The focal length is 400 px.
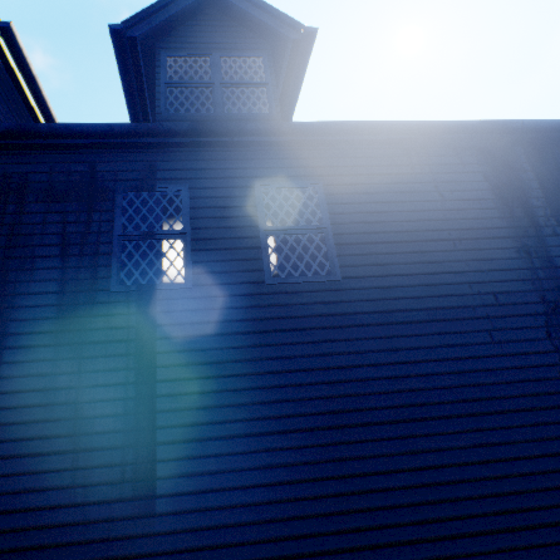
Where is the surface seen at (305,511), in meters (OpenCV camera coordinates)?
(0.24, 2.46, 4.60)

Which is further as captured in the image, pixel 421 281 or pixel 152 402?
pixel 421 281

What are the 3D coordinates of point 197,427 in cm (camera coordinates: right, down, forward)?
(-96, 166, 466)

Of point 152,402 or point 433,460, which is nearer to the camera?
point 152,402

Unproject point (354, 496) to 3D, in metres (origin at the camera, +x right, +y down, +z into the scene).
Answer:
(0.78, 2.35, 4.75)

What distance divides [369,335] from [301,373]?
104 cm

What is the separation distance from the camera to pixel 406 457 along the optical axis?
197 inches

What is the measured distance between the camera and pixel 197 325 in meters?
5.04

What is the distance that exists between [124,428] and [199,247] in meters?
2.37

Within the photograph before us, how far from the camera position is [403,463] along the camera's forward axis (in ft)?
16.3

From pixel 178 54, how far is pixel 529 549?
8.49 m

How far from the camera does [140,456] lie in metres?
4.45

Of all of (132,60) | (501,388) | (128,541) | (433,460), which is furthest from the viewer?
(132,60)

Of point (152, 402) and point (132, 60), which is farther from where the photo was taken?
point (132, 60)

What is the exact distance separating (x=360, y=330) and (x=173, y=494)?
290cm

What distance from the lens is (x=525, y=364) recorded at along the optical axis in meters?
5.67

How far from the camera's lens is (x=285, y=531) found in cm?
450

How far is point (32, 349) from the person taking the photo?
15.0ft

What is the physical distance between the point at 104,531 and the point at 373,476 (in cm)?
293

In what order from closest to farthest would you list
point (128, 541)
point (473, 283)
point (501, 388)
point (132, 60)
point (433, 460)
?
1. point (128, 541)
2. point (433, 460)
3. point (501, 388)
4. point (473, 283)
5. point (132, 60)

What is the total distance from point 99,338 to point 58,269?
1.10m

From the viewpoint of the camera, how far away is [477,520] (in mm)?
4913

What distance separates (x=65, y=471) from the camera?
14.0ft
